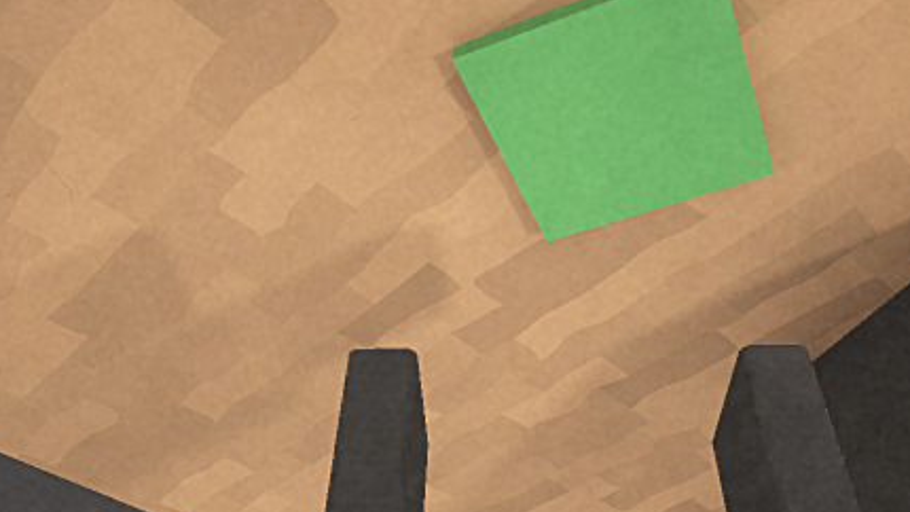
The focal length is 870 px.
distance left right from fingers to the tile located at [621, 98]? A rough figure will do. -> Right: 0.01 m
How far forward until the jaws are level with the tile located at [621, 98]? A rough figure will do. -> Approximately 0.05 m
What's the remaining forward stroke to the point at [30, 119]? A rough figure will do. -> Approximately 0.06 m
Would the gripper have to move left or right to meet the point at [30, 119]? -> Left
